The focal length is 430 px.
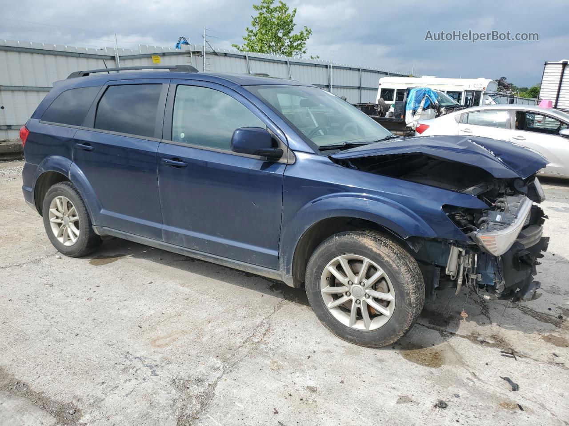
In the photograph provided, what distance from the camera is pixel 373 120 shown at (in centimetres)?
423

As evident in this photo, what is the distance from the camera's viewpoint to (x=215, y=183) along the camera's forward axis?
3303 mm

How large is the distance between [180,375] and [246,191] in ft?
4.33

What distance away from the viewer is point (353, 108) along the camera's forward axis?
13.8 ft

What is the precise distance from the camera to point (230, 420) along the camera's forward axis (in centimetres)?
228

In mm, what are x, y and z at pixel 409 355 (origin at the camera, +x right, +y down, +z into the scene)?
(823, 940, 2861)

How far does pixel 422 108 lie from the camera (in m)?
13.8

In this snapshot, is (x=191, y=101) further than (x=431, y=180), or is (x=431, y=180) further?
(x=191, y=101)

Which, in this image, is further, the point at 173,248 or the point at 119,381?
the point at 173,248

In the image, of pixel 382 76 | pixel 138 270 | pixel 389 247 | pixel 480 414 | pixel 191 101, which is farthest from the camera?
pixel 382 76

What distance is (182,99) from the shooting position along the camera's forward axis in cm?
355

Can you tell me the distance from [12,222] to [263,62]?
46.0 feet

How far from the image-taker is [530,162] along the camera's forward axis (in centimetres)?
303

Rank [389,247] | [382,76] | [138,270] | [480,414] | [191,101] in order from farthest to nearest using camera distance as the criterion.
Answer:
[382,76] → [138,270] → [191,101] → [389,247] → [480,414]

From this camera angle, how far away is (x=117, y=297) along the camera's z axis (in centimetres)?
365

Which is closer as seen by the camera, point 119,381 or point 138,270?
point 119,381

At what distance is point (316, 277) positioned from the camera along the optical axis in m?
3.01

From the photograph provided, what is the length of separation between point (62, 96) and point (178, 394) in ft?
11.3

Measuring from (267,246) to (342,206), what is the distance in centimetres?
71

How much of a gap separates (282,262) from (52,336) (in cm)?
171

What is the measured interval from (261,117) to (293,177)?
55 cm

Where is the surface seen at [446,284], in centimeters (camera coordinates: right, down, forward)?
(108, 48, 288)

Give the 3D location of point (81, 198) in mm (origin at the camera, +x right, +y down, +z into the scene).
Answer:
(-1989, -146, 4242)
